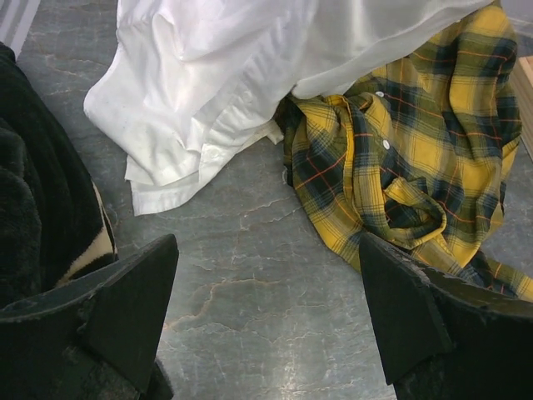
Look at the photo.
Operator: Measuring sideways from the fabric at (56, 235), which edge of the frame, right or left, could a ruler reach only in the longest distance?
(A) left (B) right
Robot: (B) right
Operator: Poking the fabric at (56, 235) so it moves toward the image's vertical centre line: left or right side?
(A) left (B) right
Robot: (A) left
